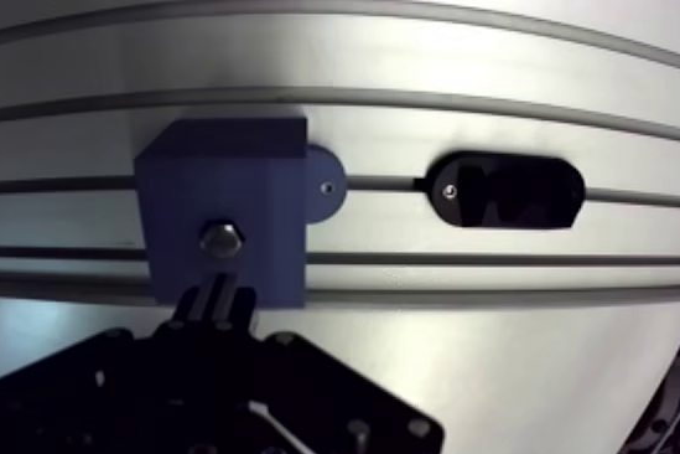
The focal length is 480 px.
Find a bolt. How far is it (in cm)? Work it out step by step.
Pixel: (222, 238)
Edges: (203, 229), (240, 248)
Size in the image = sqrt((240 - 203)**2 + (248 - 229)**2) = 42 px
Actual size ~ 1.8 cm
Depth = focal length * actual size / size in the image = 480 * 1.8 / 42 = 20.6 cm
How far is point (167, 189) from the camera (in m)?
0.197
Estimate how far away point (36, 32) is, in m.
0.225
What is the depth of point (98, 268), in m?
0.300
